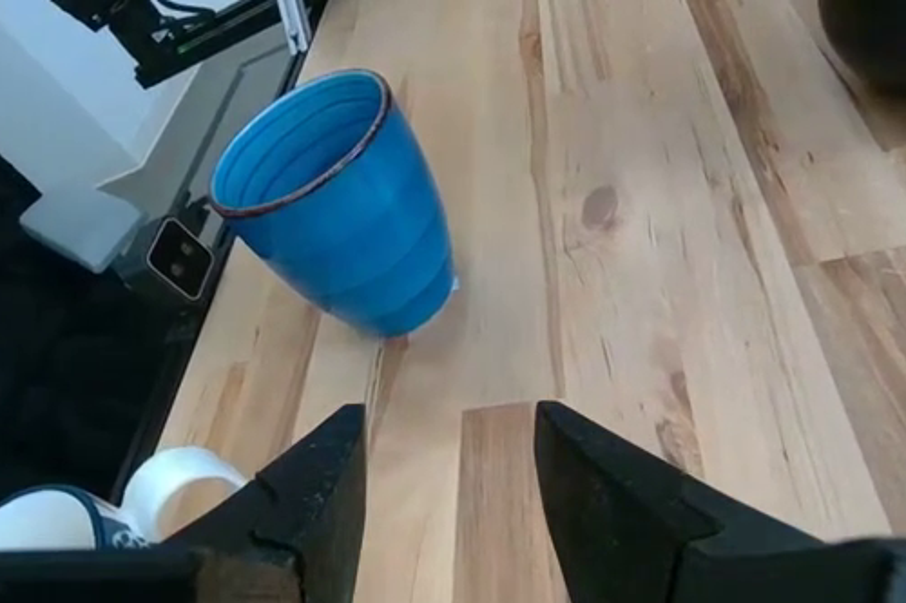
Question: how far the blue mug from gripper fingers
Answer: Something like 5.3 in.

